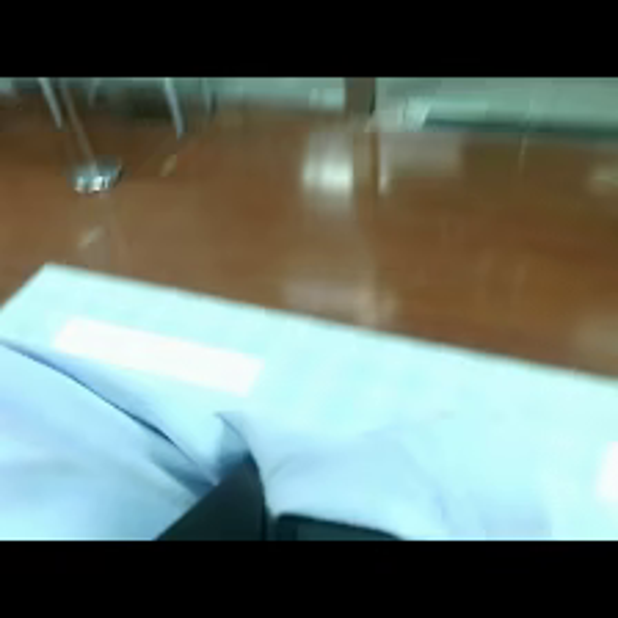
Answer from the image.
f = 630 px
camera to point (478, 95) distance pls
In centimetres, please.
Around 70.6 cm.
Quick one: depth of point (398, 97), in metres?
Around 0.736 m.
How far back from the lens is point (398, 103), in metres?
Around 0.738 m.
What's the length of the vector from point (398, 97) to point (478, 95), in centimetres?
Around 8.8 cm.
